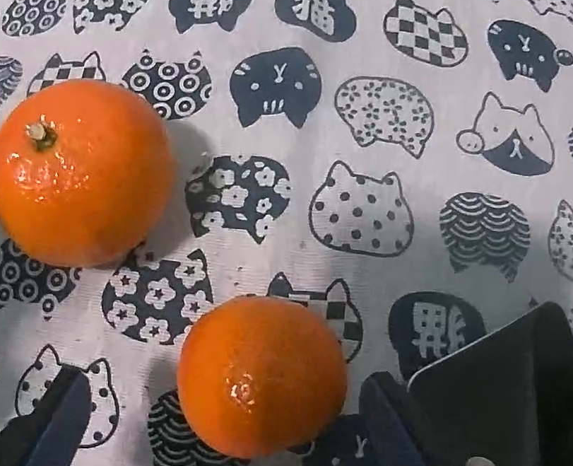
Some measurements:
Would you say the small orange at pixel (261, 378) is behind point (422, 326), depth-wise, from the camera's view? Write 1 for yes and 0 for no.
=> 0
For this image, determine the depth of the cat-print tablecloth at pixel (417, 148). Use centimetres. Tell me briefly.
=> The distance between the lens and the cat-print tablecloth at pixel (417, 148) is 17.1 centimetres.
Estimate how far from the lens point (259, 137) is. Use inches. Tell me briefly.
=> Relative to the camera, point (259, 137) sits at a depth of 6.6 inches.
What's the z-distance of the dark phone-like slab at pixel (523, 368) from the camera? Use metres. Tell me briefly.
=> Along the camera's viewing axis, the dark phone-like slab at pixel (523, 368) is 0.136 metres out.
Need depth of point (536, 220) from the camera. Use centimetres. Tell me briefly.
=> From the viewpoint of this photo, point (536, 220) is 16.3 centimetres away.
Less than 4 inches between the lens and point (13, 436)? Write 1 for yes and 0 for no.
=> 1
